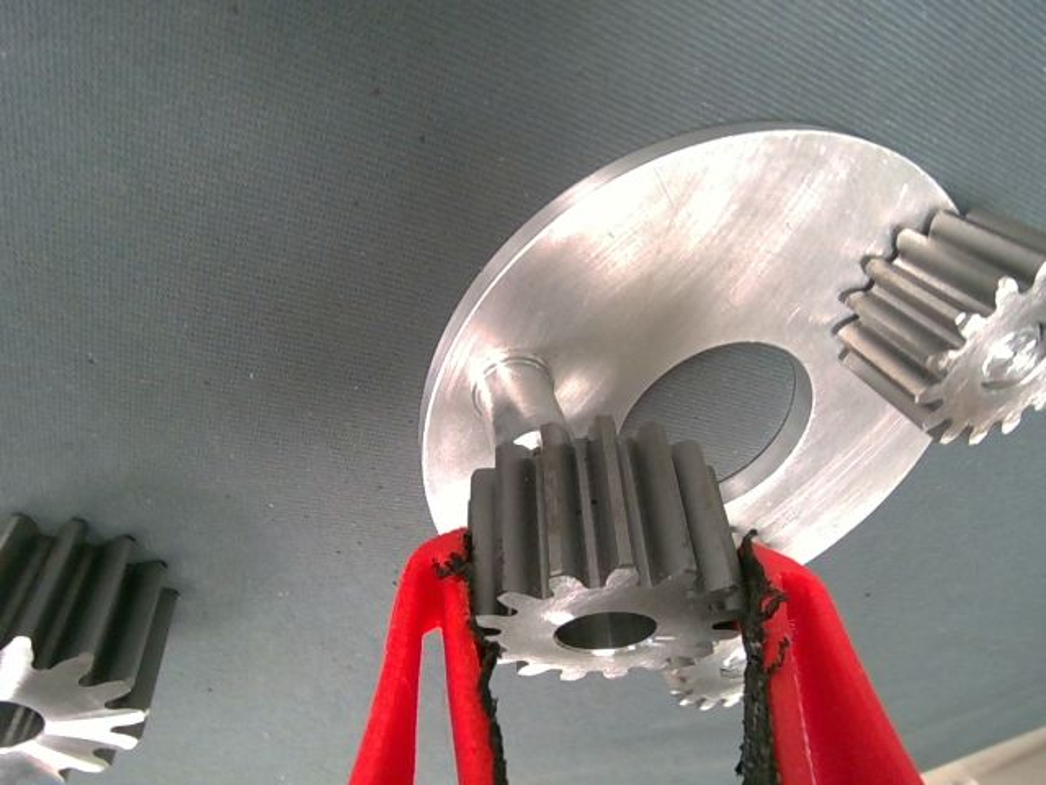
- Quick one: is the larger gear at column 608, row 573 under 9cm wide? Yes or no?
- Yes.
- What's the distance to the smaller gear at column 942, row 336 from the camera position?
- 11.8cm.
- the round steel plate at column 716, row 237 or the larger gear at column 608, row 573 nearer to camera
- The larger gear.
